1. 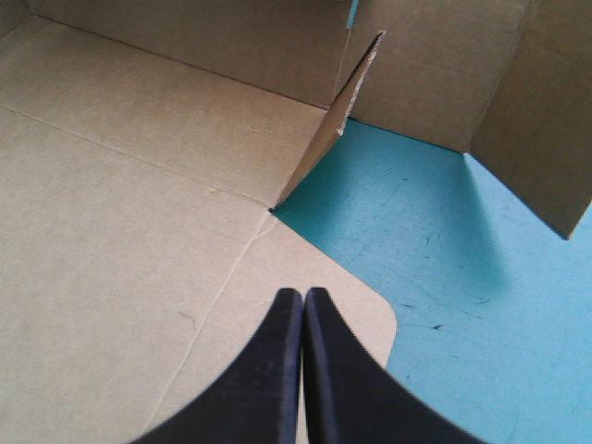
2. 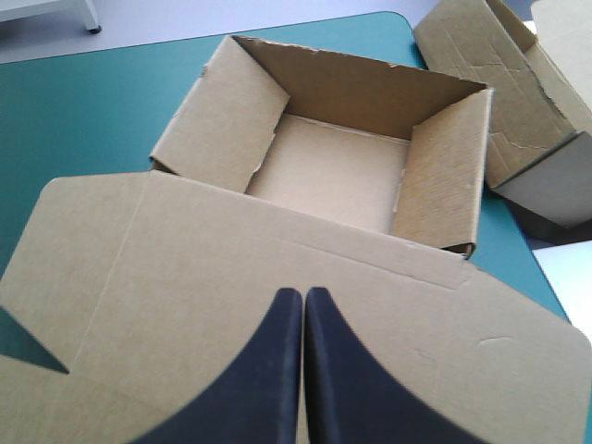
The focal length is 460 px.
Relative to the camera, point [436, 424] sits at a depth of 6 cm.
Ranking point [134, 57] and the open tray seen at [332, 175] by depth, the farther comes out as point [134, 57].
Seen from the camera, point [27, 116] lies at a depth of 58 cm.
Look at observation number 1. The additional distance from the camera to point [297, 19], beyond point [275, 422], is 24 cm.
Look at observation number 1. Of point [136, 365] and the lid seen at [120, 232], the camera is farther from the lid seen at [120, 232].
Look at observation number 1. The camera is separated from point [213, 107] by 34 cm.
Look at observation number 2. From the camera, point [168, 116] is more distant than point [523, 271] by 11 cm.
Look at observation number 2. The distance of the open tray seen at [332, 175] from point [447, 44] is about 25 cm.
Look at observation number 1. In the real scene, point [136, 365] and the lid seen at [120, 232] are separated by 8 cm, point to point.
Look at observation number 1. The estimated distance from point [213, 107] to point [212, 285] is 14 cm.
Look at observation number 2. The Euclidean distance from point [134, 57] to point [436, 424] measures 67 cm.
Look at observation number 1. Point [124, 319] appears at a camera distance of 25 cm.
